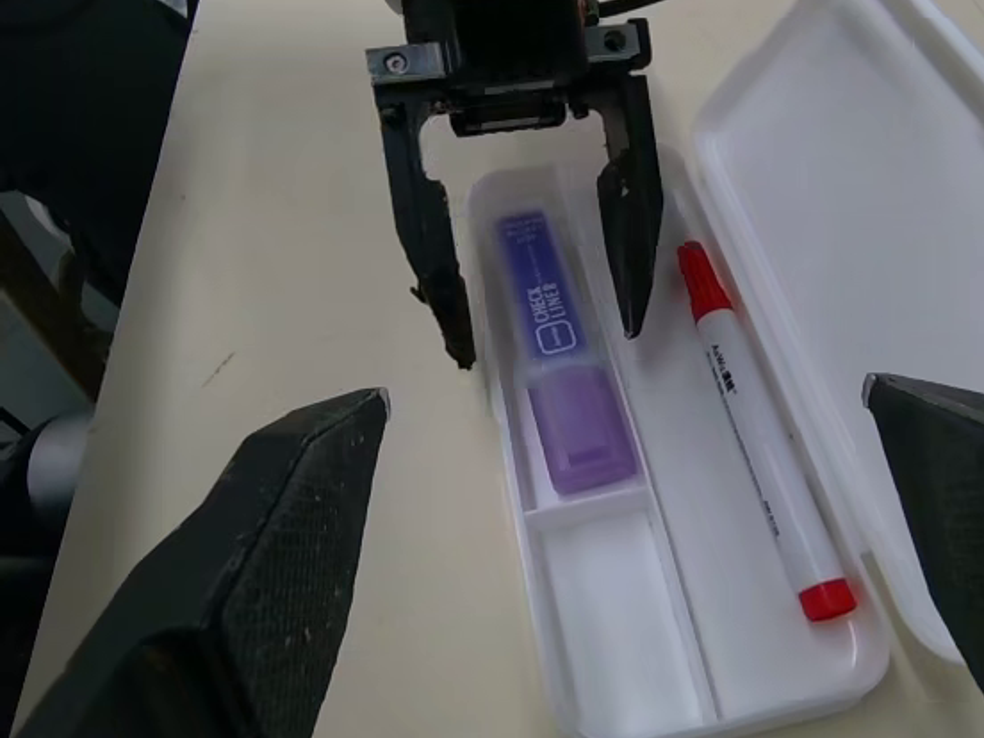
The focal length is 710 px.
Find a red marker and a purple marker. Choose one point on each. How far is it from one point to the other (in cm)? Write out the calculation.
Red marker: at (813, 567), depth ≈ 19.0 cm
Purple marker: at (580, 419), depth ≈ 21.3 cm
Gap in the image plane ≈ 7.3 cm
Depth gap = 21.3 - 19.0 = 2.3 cm
Total distance = √(gap in the image plane² + depth gap²) = √(7.3² + 2.3²) = 7.7 cm
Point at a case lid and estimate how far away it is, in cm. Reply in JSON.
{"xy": [910, 229], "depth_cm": 19.2}
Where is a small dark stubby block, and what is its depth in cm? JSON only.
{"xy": [207, 660], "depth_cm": 5.6}
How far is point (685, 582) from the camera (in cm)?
19.8
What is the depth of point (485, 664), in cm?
19.0
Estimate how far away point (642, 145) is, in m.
0.206
